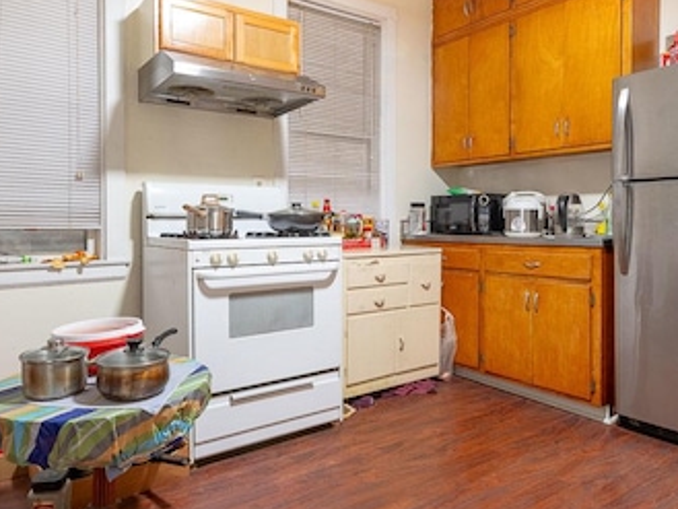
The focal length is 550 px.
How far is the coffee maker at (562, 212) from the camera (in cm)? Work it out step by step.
Edges: (564, 193), (564, 235)
Actual size ~ 25.1 cm
Apparent size = 235 - 193 = 42 px
Depth = focal length * actual size / apparent size = 550 * 25.1 / 42 = 328.7 cm
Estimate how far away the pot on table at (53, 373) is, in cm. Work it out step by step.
Edges: (20, 369), (87, 369)
Actual size ~ 17.8 cm
Apparent size = 87 - 20 = 67 px
Depth = focal length * actual size / apparent size = 550 * 17.8 / 67 = 146.1 cm
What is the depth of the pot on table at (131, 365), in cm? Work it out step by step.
Edges: (94, 363), (170, 363)
Actual size ~ 20.0 cm
Apparent size = 170 - 94 = 76 px
Depth = focal length * actual size / apparent size = 550 * 20.0 / 76 = 144.7 cm
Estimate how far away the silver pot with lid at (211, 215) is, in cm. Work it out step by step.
Edges: (184, 210), (234, 210)
Actual size ~ 23.8 cm
Apparent size = 234 - 184 = 50 px
Depth = focal length * actual size / apparent size = 550 * 23.8 / 50 = 261.8 cm
